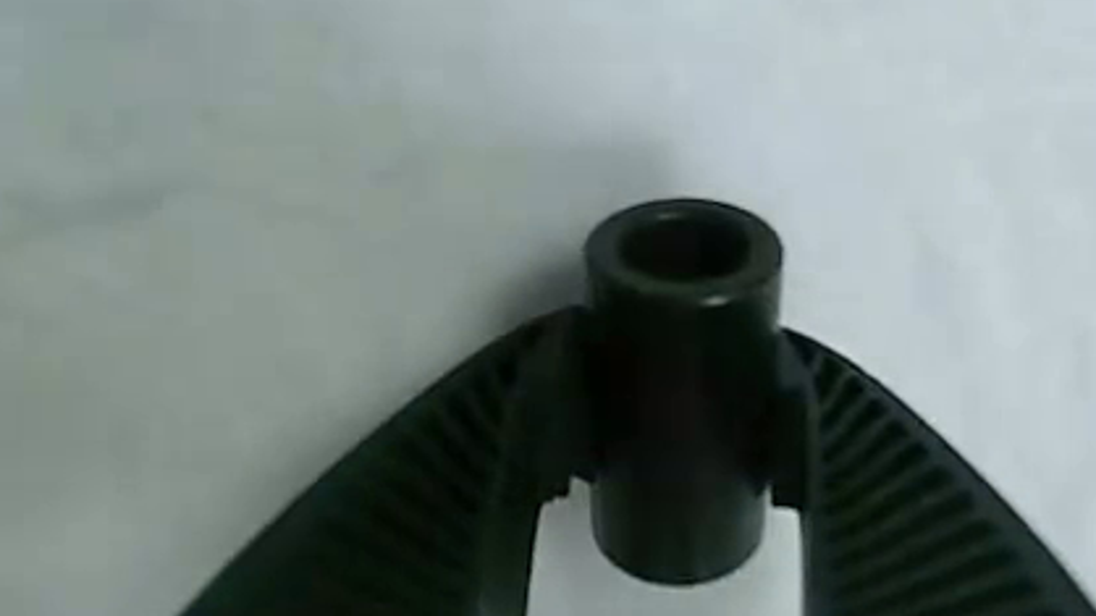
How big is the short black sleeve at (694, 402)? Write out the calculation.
Physical size ≈ 4.0 cm
Endpoints: (694, 200), (694, 583)
Apparent size = 583 - 200 = 383 px
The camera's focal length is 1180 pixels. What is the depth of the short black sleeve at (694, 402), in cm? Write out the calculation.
Depth = focal length × physical size / apparent size = 1180 × 4.0 / 383 = 12.3 cm
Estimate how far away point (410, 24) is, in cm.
12.1
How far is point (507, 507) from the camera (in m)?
0.10
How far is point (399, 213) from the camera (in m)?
0.12
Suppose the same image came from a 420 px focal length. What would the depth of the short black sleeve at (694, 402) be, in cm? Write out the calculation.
Depth = focal length × physical size / apparent size = 420 × 4.0 / 383 = 4.4 cm
